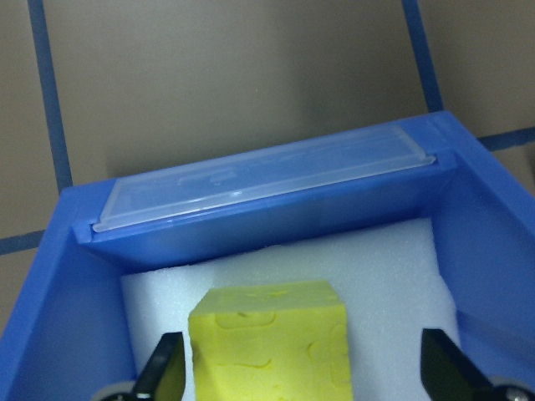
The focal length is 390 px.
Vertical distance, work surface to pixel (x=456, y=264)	1.8 in
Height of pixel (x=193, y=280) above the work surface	1.3 in
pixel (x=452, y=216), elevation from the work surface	2.1 in
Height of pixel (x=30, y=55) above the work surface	0.0 in
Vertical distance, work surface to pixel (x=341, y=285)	1.3 in
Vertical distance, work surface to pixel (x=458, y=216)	2.3 in
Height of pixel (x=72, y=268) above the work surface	3.0 in
